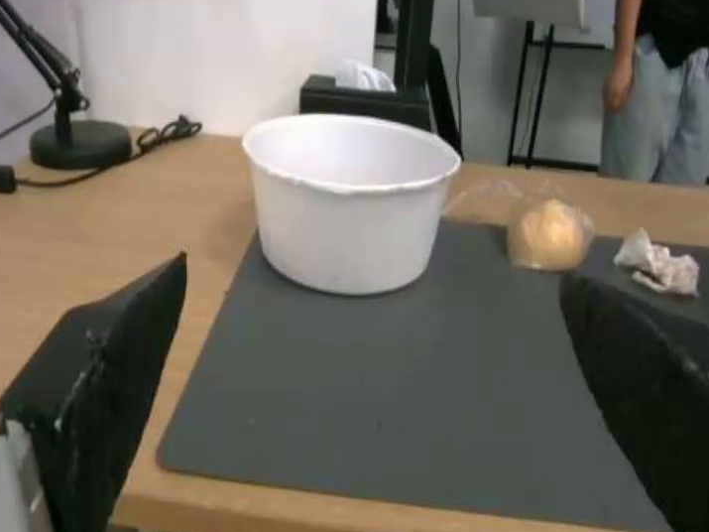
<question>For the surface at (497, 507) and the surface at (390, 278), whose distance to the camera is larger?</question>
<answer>the surface at (390, 278)</answer>
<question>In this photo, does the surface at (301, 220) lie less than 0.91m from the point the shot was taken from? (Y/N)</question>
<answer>Y</answer>
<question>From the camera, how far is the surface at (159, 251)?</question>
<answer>0.52m</answer>
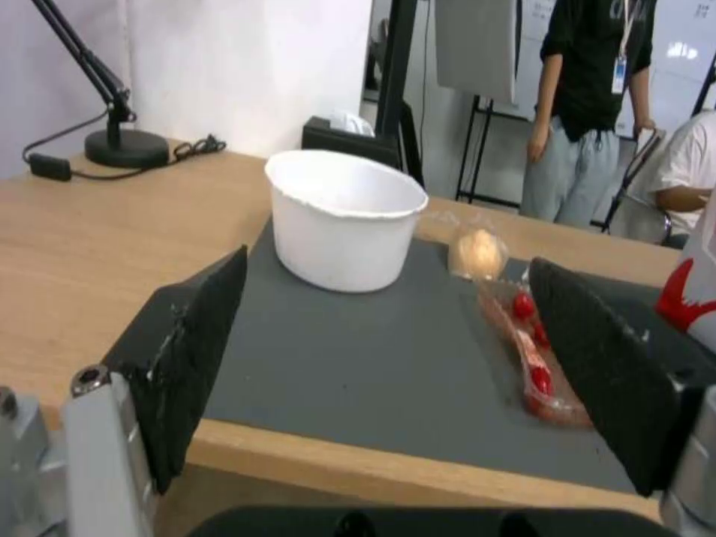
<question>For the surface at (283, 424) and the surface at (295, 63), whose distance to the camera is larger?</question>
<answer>the surface at (295, 63)</answer>
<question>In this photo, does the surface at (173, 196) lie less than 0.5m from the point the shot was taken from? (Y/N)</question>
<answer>N</answer>
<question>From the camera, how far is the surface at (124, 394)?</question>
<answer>0.07m</answer>
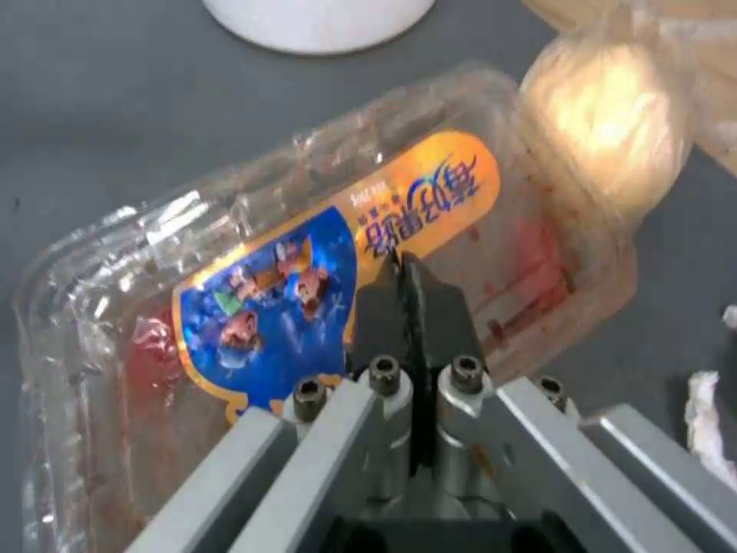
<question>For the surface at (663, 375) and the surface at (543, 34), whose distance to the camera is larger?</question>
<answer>the surface at (543, 34)</answer>
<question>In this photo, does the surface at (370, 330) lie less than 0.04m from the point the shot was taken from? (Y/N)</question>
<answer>N</answer>
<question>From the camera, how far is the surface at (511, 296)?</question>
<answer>0.15m</answer>
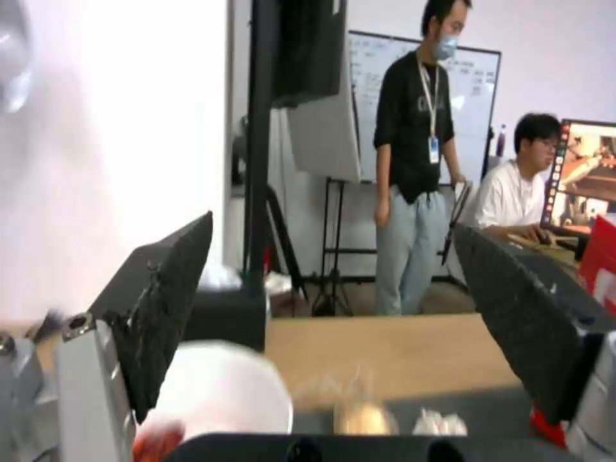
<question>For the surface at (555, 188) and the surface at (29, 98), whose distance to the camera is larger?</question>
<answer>the surface at (555, 188)</answer>
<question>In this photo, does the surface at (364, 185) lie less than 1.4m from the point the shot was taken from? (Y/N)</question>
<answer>N</answer>
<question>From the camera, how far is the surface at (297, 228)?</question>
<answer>2.97m</answer>
